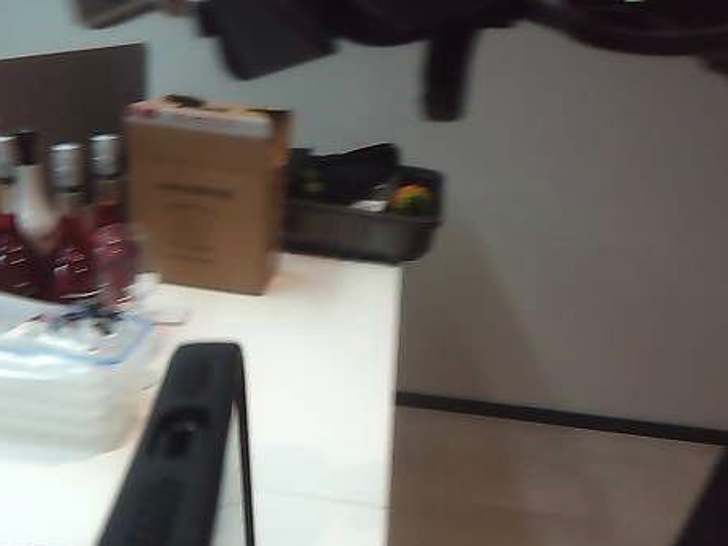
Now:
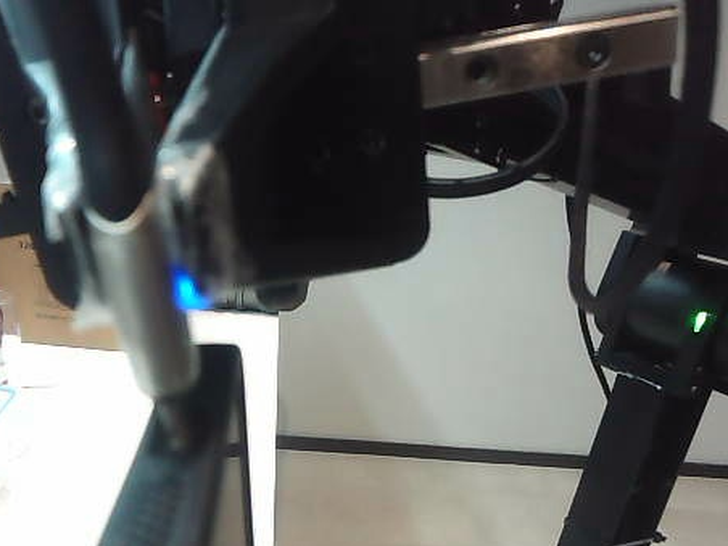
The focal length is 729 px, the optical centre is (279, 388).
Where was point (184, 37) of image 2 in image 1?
out of view
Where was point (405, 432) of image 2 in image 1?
[518, 394]
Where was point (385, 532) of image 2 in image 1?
[491, 493]
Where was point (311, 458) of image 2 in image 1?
[418, 414]
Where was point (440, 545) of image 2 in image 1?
[548, 511]
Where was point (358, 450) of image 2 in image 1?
[467, 409]
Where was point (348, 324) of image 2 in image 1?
[468, 280]
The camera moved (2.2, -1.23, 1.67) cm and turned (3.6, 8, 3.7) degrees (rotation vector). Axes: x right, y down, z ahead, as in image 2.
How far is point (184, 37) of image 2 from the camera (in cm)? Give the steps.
Same point in image 1: out of view, so can't triangulate
Depth by eye ≈ 13.9 cm
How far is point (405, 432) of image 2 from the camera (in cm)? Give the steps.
Same point in image 1: (518, 394)
Lens distortion: small
With the camera's turn undone = (518, 394) rotated by (-3.6, -8, -3.7) degrees = (411, 427)
Disparity in x = 411 - 405 = 6 px, too small to triangulate
Depth by eye ≈ 253.1 cm
